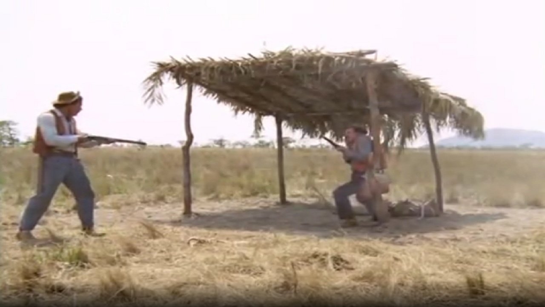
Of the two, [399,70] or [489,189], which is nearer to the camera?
[399,70]

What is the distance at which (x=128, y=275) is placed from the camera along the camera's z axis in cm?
511

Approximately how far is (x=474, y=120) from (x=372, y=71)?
320 cm

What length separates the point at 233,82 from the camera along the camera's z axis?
10.7 m

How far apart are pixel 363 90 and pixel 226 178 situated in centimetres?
786

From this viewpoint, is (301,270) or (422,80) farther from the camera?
(422,80)

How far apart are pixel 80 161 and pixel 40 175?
54 centimetres

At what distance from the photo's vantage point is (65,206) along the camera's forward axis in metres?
12.0

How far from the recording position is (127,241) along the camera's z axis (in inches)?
267

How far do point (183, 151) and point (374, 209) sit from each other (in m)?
3.41

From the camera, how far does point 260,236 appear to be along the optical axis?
316 inches

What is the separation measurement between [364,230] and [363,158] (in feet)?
3.73

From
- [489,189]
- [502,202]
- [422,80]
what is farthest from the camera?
[489,189]

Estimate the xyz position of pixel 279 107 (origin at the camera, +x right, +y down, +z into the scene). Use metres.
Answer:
(0.13, -0.87, 13.16)

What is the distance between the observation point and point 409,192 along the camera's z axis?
16.1m

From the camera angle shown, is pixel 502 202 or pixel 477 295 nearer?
pixel 477 295

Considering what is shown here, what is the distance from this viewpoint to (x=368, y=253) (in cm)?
652

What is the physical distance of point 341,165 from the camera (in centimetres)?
2847

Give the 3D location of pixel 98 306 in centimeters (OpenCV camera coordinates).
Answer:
(-118, 104, 475)

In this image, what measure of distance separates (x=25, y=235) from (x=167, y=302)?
3309mm

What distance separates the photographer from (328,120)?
14.0 metres

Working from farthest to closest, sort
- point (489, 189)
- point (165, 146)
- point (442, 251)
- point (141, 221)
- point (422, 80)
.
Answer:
point (165, 146)
point (489, 189)
point (422, 80)
point (141, 221)
point (442, 251)

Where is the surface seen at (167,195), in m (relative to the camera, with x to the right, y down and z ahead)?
(-2.17, 0.88, 14.48)
